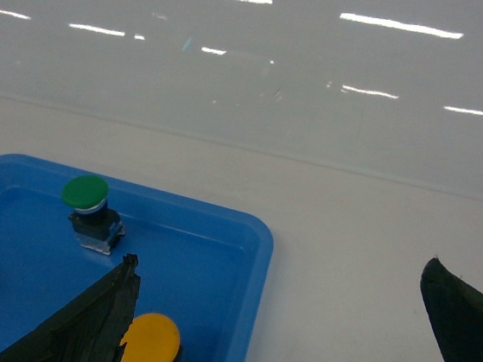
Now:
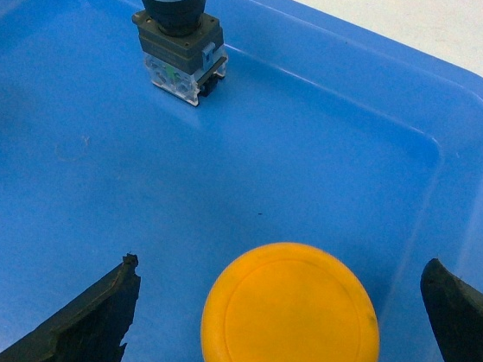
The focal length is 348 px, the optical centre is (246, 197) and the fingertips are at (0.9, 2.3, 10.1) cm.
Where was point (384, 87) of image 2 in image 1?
[212, 226]
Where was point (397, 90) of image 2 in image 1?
[217, 227]
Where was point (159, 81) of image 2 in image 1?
[85, 244]
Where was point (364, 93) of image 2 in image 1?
[204, 231]
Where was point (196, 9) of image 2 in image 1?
[103, 212]
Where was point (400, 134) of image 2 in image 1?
[225, 248]
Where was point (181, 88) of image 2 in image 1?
[99, 247]
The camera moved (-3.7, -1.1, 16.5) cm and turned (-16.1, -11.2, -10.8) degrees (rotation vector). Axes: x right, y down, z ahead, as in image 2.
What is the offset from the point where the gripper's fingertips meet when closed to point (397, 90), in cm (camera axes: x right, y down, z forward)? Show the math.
Match in image 1: (217, 227)
Lens distortion: small
With the camera's turn undone = (217, 227) rotated by (16.1, 11.2, 10.8) degrees = (290, 129)
Shift in x = 290 - 397 = -107 px
Pixels from centre = 290 - 246 = 44 px
Depth = (focal length × move right - pixels from centre × move ahead) / shift = (348 × (-3.7) - 44 × 16.5) / (-107) = (-1287.6 - 726) / (-107) = -2013.6 / (-107) = 18.8 cm
Right of the camera = (x - centre x) × depth / focal length = (397 - 246) × 18.8 / 348 = 8.2 cm
Down from the camera = (y - centre y) × depth / focal length = (90 - 197) × 18.8 / 348 = -5.8 cm
Offset = (right, down, depth) - fingertips = (8.2, -5.8, 18.8) - (0.9, 2.3, 10.1) = (7.3, -8.1, 8.7) cm
Is that point where the fingertips would close? no
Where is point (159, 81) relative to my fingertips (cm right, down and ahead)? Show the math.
Match in image 1: (85, 244)
Lens distortion: small
With the camera's turn undone = (85, 244) rotated by (16.1, 11.2, 10.8) degrees = (164, 123)
Shift in y = 123 - 81 = 42 px
Pixels from centre = 123 - 197 = -74 px
Depth = (focal length × move down - pixels from centre × move ahead) / shift = (348 × (-1.1) - (-74) × 16.5) / 42 = (-382.8 - (-1221)) / 42 = 838.2 / 42 = 20.0 cm
Right of the camera = (x - centre x) × depth / focal length = (159 - 246) × 20.0 / 348 = -5.0 cm
Down from the camera = (y - centre y) × depth / focal length = (81 - 197) × 20.0 / 348 = -6.7 cm
Offset = (right, down, depth) - fingertips = (-5.0, -6.7, 20.0) - (0.9, 2.3, 10.1) = (-5.9, -9.0, 9.9) cm
Is that point where the fingertips would close? no
